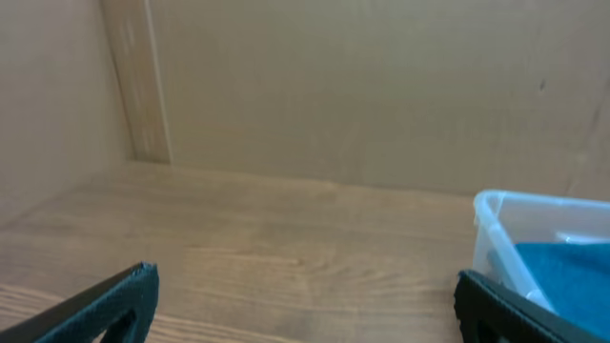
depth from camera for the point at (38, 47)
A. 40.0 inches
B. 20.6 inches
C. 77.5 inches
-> B.
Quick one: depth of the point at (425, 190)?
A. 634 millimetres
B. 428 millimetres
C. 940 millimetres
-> A.
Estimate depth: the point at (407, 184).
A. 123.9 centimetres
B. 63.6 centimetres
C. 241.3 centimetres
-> B.
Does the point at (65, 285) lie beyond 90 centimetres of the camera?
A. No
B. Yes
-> A.
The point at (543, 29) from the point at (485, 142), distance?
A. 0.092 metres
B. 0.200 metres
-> B.
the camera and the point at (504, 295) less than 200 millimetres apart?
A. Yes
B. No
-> A.
